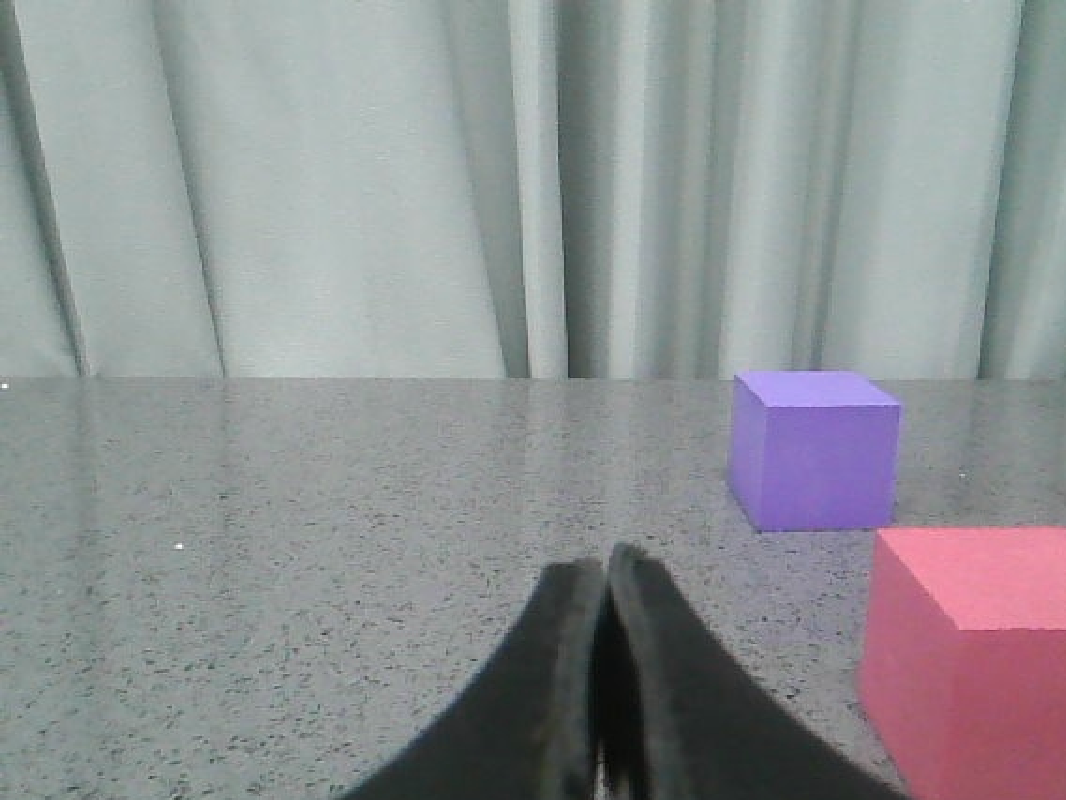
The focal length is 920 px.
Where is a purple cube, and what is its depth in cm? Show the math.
Position in the image: (814, 450)
Opposite edges: (731, 450), (896, 450)
Size in pixels = 896 − 731 = 165 px
True size ≈ 7.9 cm
Distance from the camera = focal length × true size ÷ size in pixels = 920 × 7.9 ÷ 165 = 44.0 cm
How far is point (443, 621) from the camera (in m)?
0.335
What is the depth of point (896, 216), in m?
0.664
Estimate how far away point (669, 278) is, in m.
0.681
